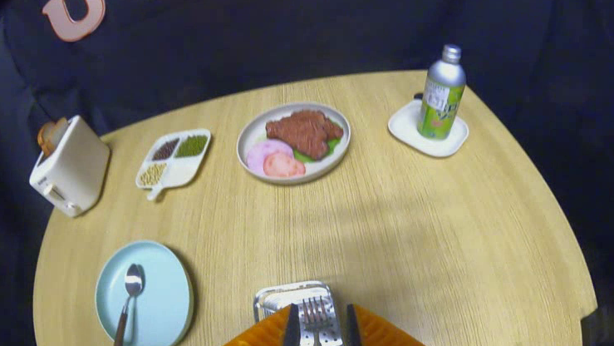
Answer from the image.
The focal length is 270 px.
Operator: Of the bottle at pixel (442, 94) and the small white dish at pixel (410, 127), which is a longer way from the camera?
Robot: the small white dish
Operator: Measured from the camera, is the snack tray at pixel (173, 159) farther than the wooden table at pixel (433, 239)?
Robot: yep
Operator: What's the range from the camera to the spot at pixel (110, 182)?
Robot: around 55.5 cm
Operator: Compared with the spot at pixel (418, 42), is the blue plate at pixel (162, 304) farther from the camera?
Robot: nope
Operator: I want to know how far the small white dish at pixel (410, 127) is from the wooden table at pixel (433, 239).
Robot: around 25.0 cm
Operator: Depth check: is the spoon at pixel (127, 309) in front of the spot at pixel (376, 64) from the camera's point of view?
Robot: yep
